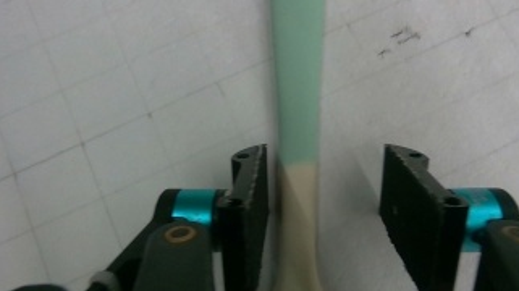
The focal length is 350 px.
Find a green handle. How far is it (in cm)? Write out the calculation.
Pixel: (303, 109)
Edges: (275, 66), (320, 66)
Size in pixels = 320 - 275 = 45 px
True size ~ 1.5 cm
Depth = focal length * true size / size in pixels = 350 * 1.5 / 45 = 11.7 cm
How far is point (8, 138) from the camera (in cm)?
11.6
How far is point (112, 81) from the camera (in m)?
0.118
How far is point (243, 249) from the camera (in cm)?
6.9
